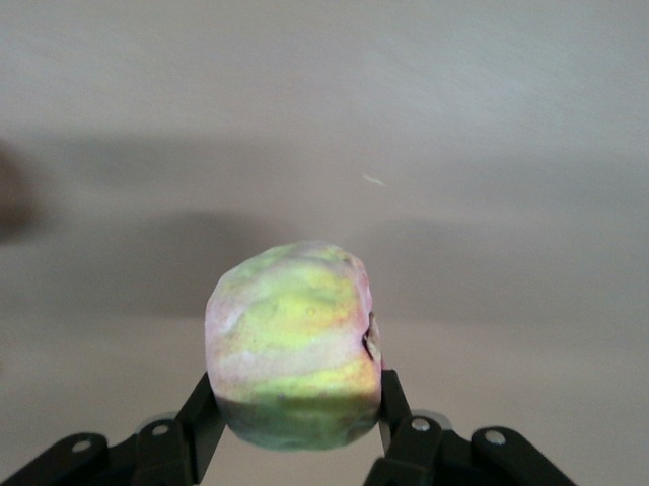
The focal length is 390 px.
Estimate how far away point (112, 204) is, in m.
0.25
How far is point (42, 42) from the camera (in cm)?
22.0
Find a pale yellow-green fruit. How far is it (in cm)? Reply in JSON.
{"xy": [294, 343], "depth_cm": 11.4}
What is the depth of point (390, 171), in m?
0.26
